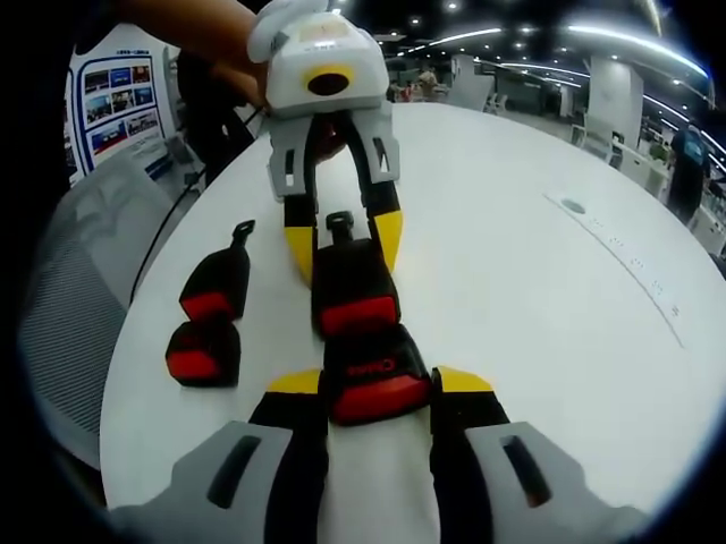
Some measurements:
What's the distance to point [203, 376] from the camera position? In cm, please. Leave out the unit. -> 11.0
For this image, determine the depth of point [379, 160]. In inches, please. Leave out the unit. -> 6.5
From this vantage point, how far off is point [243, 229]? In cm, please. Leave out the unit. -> 26.1
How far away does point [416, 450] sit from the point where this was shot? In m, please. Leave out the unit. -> 0.093
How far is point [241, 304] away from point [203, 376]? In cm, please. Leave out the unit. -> 6.8
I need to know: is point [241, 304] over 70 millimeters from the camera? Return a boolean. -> true
